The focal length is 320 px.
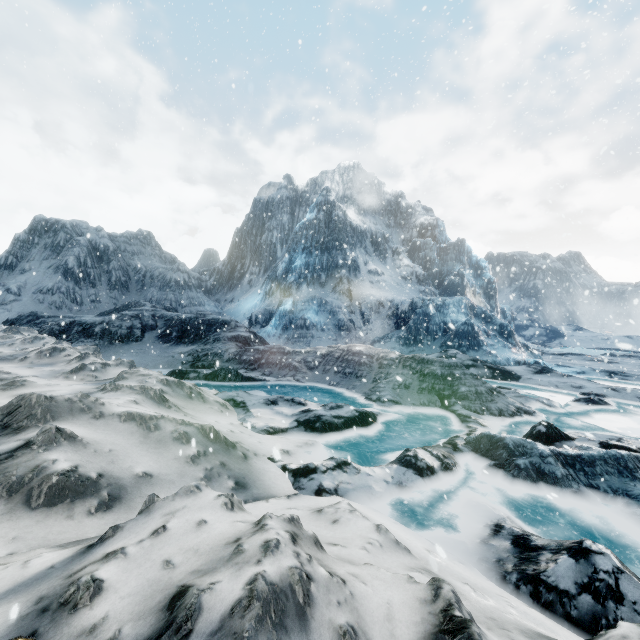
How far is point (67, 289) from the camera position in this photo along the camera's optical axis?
28438mm

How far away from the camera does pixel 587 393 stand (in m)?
14.3

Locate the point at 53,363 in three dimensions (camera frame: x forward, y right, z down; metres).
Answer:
(10.66, -8.87, 1.45)

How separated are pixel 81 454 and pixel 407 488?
494 cm

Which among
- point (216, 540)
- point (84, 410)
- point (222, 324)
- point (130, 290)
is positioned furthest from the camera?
point (130, 290)

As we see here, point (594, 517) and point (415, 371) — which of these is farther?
point (415, 371)

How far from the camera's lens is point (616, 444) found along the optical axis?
7.20 metres

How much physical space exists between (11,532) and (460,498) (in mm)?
5978

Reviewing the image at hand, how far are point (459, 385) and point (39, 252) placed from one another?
1499 inches

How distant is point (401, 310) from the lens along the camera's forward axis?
28016 mm

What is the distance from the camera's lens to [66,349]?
11.6 m

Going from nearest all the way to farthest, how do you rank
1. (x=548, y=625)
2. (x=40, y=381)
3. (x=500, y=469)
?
(x=548, y=625) < (x=500, y=469) < (x=40, y=381)

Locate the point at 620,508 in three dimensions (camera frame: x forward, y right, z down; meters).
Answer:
(5.38, 5.05, 3.17)

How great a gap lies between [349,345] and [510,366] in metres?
10.6

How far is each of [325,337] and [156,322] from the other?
12.1 meters

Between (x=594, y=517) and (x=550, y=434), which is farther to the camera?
(x=550, y=434)

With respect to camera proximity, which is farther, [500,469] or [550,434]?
[550,434]

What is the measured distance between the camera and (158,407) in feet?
21.9

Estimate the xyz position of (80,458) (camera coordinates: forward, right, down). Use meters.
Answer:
(3.99, -2.99, 1.73)

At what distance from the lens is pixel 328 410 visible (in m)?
8.72

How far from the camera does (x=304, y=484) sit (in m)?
5.22

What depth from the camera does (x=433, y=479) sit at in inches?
234

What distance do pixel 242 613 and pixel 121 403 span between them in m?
5.43
